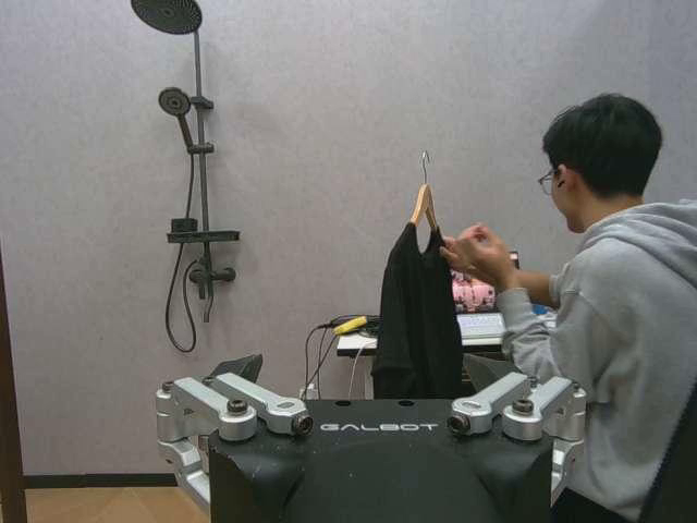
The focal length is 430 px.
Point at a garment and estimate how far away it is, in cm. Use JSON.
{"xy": [623, 340], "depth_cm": 67.0}
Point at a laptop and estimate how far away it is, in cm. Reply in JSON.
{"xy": [480, 320], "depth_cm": 148.5}
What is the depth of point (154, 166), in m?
1.848
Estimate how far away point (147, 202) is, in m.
1.858
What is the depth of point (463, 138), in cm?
176.3
